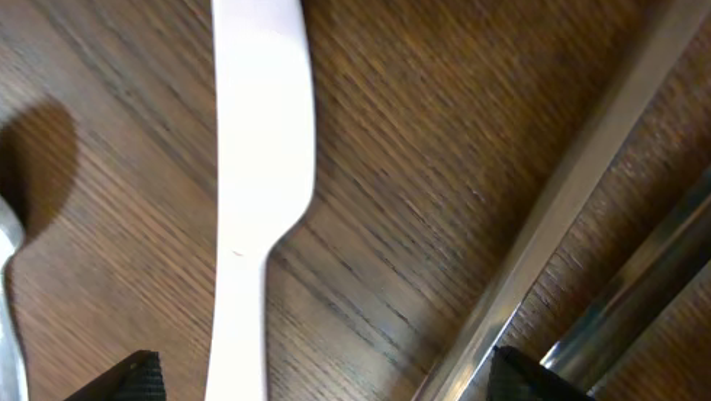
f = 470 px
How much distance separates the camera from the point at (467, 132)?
~10.4 centimeters
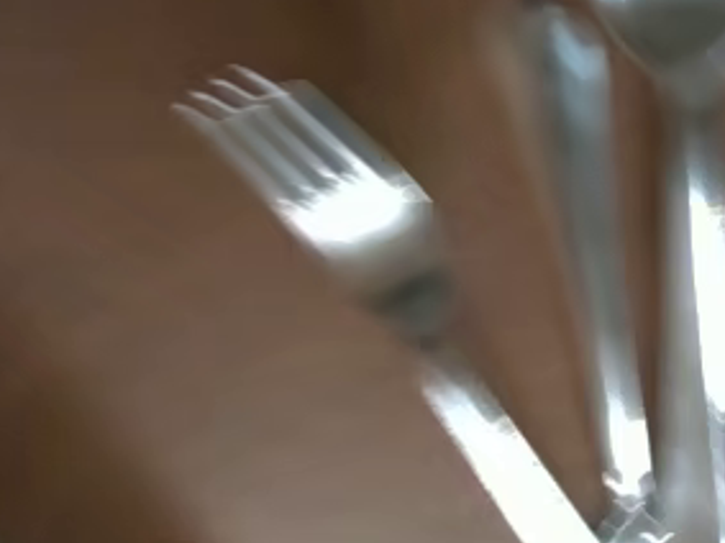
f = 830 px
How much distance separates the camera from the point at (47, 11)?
~22.8 centimeters
